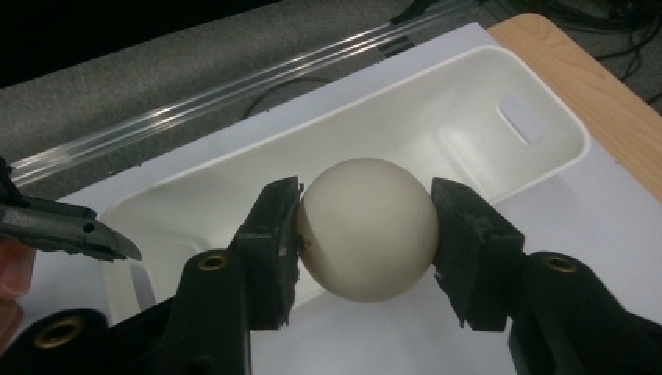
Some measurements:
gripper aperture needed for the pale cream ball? 0.037 metres
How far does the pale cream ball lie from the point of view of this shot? 0.084 metres
